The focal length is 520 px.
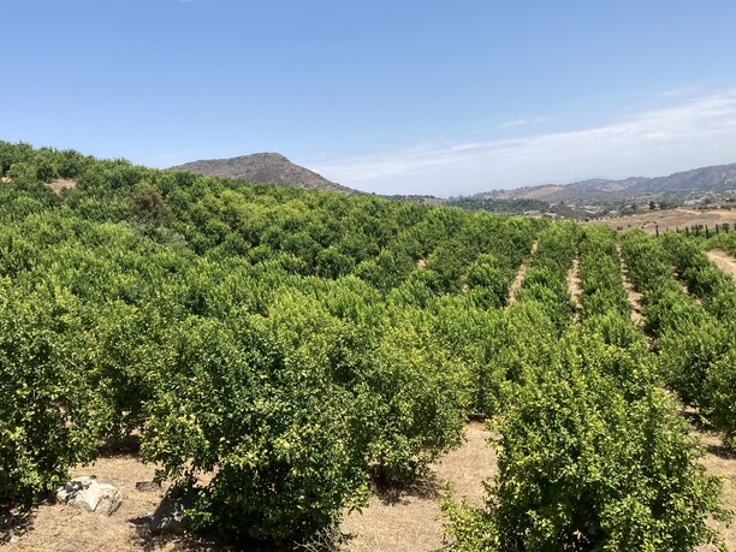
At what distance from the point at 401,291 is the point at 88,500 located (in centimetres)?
3805

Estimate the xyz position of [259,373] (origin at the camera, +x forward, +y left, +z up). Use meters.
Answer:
(14.07, 2.89, -2.60)

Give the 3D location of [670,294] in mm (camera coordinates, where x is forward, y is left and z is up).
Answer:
(49508, -29100, -1748)

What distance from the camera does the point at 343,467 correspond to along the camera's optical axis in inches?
555

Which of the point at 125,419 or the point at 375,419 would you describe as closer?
the point at 375,419

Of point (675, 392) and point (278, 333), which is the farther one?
point (675, 392)

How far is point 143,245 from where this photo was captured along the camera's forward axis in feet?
178

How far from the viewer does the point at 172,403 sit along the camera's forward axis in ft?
46.7

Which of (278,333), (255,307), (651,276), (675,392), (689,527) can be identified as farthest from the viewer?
(651,276)

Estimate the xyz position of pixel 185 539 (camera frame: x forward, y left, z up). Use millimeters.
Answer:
(15038, 5132, -7437)

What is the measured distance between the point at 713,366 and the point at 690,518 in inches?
806

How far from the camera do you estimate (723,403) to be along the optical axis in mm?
25756

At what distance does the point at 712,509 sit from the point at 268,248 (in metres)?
57.4

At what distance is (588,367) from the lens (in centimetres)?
2499

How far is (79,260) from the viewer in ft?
143

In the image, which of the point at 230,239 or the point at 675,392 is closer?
the point at 675,392

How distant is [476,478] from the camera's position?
2371 centimetres

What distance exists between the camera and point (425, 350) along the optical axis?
76.5 ft

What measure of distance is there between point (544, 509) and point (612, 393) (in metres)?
4.48

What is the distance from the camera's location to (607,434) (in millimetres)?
11436

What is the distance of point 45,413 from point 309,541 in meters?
8.06

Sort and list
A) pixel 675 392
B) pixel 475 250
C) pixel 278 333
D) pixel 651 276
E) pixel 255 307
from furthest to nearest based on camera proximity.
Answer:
pixel 475 250, pixel 651 276, pixel 255 307, pixel 675 392, pixel 278 333

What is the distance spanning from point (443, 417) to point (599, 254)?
56.9 meters
